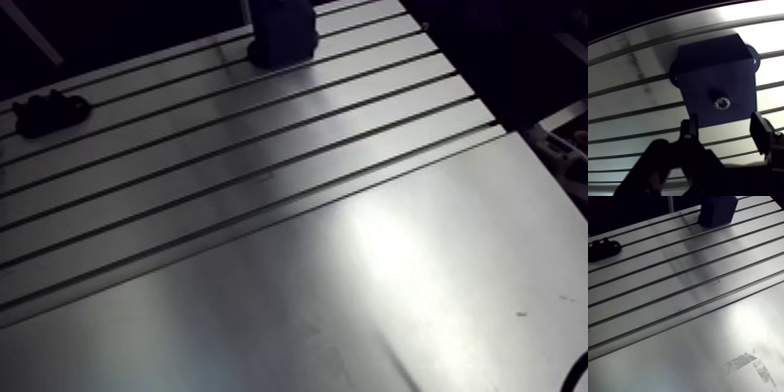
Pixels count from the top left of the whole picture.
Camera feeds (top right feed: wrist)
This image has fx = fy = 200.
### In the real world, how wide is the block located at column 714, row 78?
~7.4 centimeters.

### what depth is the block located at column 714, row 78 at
~18.5 centimeters.

